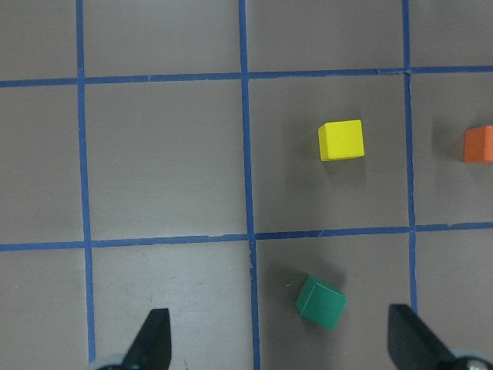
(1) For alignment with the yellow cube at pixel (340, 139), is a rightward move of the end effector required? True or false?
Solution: true
